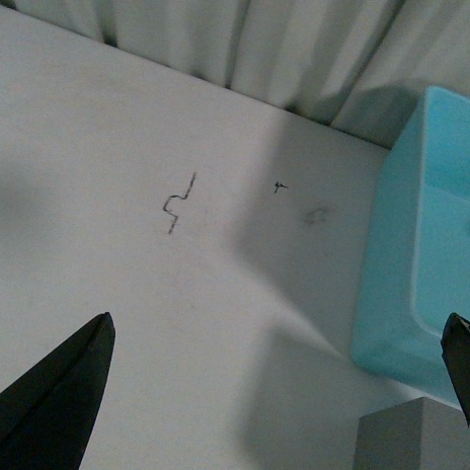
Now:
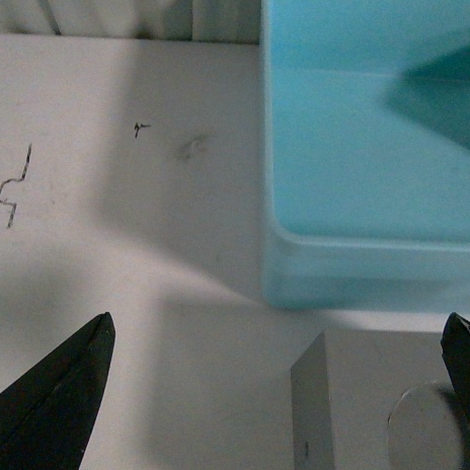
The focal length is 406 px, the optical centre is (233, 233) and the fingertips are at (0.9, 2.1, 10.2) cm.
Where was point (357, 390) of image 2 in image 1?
[441, 449]
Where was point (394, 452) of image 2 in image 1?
out of view
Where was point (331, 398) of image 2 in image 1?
[421, 447]
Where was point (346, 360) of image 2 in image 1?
[436, 424]
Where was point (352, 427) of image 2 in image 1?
out of view
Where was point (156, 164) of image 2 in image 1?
[287, 220]
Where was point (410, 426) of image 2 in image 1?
out of view
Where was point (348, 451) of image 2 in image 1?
out of view
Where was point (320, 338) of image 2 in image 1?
[416, 403]
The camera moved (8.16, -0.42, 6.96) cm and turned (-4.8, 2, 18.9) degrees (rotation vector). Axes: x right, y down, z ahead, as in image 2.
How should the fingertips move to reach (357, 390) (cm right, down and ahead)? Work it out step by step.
Match in image 1: (441, 449)
Lens distortion: small
Corrected for the turn = (441, 449) rotated by (4.8, -2, -18.9) degrees = (467, 333)
Parallax in x = 467 - 357 = 110 px
Pixels from centre = 467 - 233 = 234 px
Depth = (focal length · move right - pixels from centre · move ahead) / parallax = (406 · 8.16 - 234 · 6.96) / 110 = (3312.96 - 1628.64) / 110 = 1684.32 / 110 = 15.3 cm
Right of the camera = (x - centre x) · depth / focal length = (357 - 233) · 15.3 / 406 = 4.7 cm
Down from the camera = (y - centre y) · depth / focal length = (390 - 233) · 15.3 / 406 = 5.9 cm
Offset = (right, down, depth) - fingertips = (4.7, 5.9, 15.3) - (0.9, 2.1, 10.2) = (3.8, 3.8, 5.1) cm
Would closing now pinch that exact spot? no
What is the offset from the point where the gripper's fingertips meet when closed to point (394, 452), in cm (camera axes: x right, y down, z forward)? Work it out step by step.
Match in image 1: out of view, so can't triangulate
Depth by eye ≈ 14.1 cm
Right of the camera = (x - centre x) · depth / focal length = (394 - 233) · 14.1 / 406 = 5.6 cm
Down from the camera = (y - centre y) · depth / focal length = (452 - 233) · 14.1 / 406 = 7.6 cm
Offset = (right, down, depth) - fingertips = (5.6, 7.6, 14.1) - (0.9, 2.1, 10.2) = (4.7, 5.5, 3.9) cm
Would closing now pinch that exact spot? no
